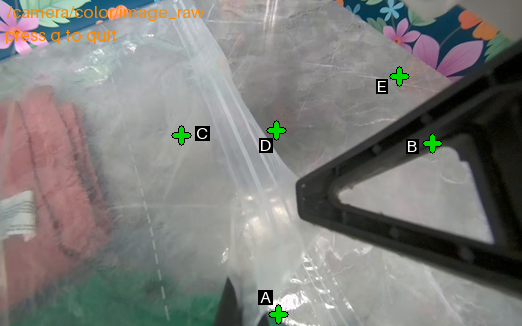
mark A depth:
16.7 cm
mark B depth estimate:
7.3 cm
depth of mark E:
30.2 cm
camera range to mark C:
22.1 cm
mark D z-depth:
24.1 cm
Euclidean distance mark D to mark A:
16.3 cm
